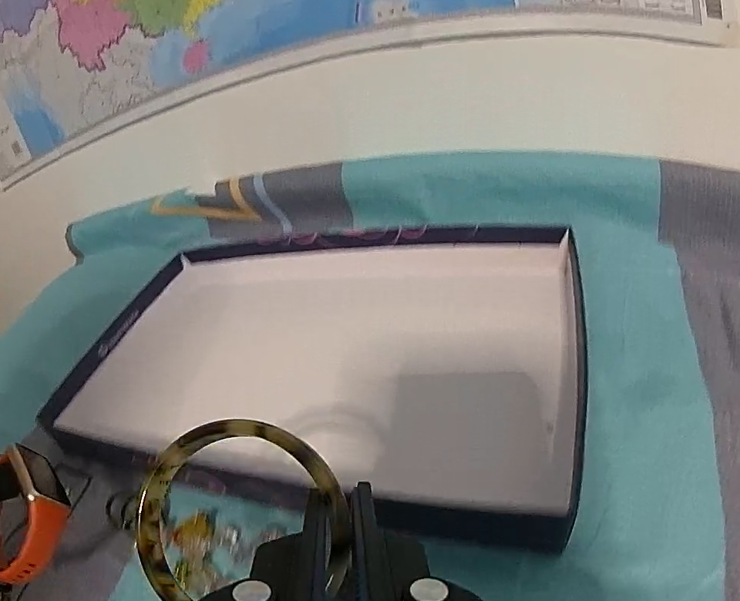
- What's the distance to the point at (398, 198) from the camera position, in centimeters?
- It's 38.7 centimeters away.
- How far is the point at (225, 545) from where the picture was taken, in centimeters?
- Approximately 17.9 centimeters.
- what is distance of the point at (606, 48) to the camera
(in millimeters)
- About 273 millimeters from the camera.
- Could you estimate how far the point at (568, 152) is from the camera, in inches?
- It's about 12.9 inches away.
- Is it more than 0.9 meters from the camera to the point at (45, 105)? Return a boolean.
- false
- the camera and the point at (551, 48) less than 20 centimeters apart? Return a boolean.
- false
